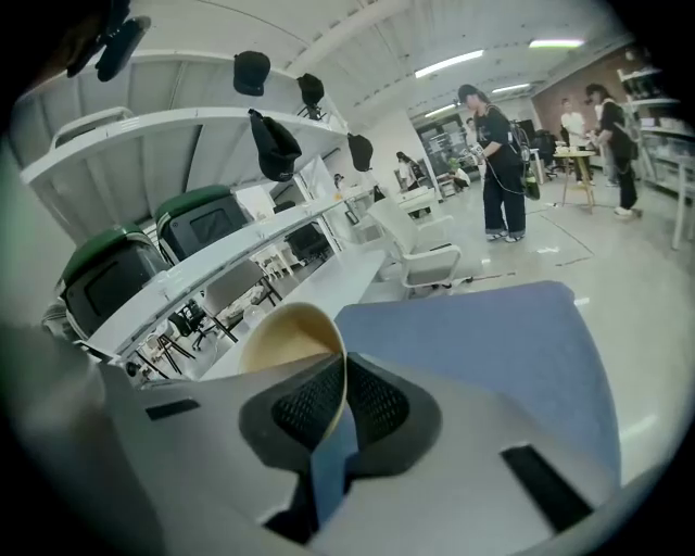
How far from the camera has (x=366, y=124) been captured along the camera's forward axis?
3246 mm

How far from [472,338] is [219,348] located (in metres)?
2.914

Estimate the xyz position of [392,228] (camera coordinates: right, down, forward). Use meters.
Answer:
(0.237, -0.261, 0.892)

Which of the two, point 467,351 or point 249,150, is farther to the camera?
point 249,150

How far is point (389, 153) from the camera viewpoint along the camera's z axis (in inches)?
142.56

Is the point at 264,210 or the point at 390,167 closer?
the point at 264,210

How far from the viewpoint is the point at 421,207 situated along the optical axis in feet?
3.947

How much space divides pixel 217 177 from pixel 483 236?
98.37 inches

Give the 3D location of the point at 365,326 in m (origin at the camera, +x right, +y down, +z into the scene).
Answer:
(0.041, 0.143, 0.441)

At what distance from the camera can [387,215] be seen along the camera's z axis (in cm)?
94.7

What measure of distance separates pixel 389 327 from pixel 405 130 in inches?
190.90

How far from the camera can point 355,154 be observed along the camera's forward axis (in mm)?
951

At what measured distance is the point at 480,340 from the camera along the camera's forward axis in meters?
0.246

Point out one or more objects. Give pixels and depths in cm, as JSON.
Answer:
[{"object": "chair", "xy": [418, 255], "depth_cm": 82.5}, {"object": "bowl", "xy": [286, 337], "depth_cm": 14.9}]

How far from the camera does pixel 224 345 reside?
1.928 m

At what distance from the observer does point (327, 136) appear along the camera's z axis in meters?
0.834

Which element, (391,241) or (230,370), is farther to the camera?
(391,241)

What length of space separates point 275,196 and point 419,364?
5.412 metres
